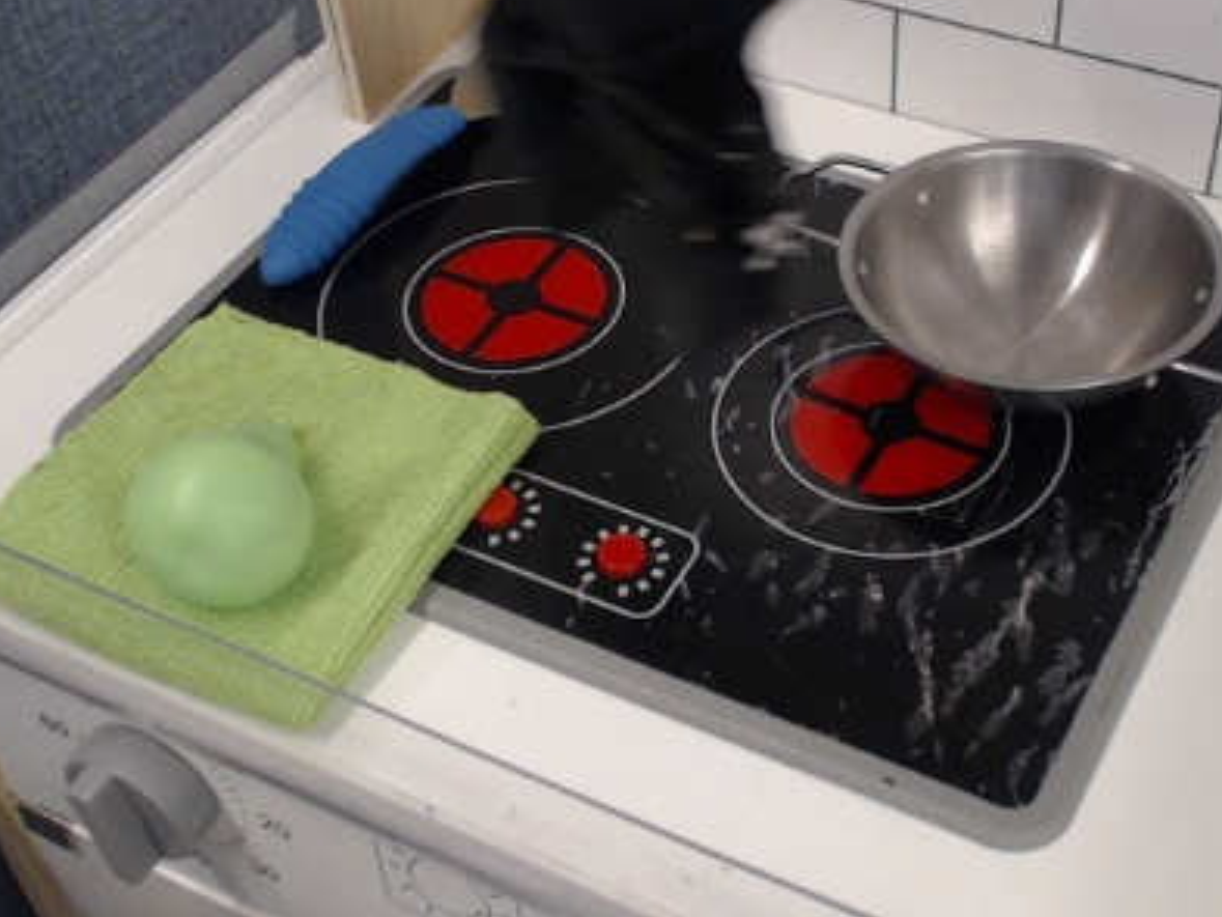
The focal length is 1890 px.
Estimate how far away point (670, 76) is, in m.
0.368
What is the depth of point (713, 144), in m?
0.355
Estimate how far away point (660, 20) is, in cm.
37.3
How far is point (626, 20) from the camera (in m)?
0.368
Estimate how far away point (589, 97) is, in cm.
40.0
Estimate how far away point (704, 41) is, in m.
0.375
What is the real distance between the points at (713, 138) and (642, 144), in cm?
3.7
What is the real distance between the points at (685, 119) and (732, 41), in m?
0.026
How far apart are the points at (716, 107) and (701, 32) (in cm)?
2.6
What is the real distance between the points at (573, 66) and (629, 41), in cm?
1.4
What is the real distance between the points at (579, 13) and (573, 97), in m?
0.043
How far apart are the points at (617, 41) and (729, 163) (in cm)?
3.4
